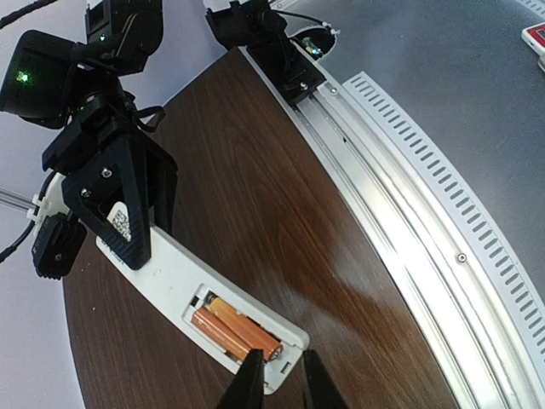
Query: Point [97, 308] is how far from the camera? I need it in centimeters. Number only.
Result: 49.4
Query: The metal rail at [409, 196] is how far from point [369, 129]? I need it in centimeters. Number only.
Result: 10.2
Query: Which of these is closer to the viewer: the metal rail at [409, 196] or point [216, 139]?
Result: metal rail at [409, 196]
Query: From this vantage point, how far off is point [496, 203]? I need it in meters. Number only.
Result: 0.247
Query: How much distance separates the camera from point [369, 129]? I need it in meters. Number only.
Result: 0.339
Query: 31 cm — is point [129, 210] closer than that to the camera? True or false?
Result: True
